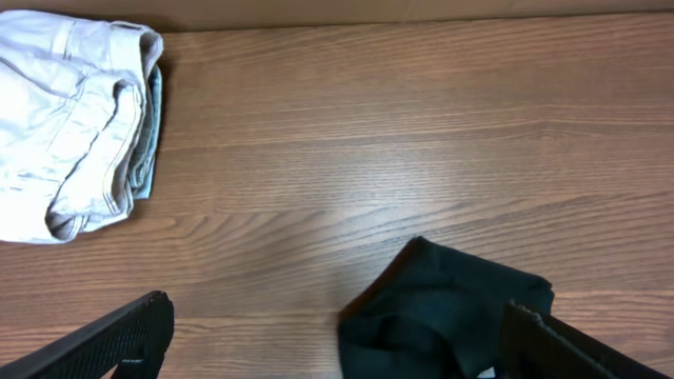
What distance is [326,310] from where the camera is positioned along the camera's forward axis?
41.4 centimetres

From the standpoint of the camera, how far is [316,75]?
46.1 centimetres

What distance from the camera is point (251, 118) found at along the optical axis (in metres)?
0.450

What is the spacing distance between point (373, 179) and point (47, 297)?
16.64 inches

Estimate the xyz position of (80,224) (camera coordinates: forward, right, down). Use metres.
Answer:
(0.359, -0.274, 0.036)

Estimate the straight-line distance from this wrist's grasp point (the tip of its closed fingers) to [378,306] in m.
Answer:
0.330

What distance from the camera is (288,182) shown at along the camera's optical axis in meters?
0.438

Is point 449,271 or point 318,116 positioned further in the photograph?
point 318,116

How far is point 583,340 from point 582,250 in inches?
17.65

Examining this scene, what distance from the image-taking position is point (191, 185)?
43.4 cm

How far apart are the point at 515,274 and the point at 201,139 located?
43.3 centimetres

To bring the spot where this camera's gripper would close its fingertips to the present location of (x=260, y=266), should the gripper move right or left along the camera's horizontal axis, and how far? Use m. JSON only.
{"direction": "left", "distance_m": 0.095}

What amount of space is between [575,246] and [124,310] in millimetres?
499

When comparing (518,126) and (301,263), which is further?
(518,126)

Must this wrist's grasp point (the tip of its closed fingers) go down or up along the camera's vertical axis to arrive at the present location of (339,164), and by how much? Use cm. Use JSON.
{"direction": "up", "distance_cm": 6.7}

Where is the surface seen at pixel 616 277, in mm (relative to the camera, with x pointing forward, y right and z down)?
(426, 350, 109)

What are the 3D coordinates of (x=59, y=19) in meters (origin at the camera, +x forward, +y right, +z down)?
(0.395, -0.325, -0.199)

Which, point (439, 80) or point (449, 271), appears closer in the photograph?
point (449, 271)

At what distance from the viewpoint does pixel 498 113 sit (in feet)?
1.500

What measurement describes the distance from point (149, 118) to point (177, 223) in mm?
132

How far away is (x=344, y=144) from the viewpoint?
447 millimetres

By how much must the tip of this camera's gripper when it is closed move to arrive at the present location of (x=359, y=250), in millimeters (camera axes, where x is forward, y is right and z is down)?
(330, 27, 40)

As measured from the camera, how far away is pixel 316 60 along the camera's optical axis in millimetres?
465

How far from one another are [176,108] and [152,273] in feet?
0.697

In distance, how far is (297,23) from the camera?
0.465 meters
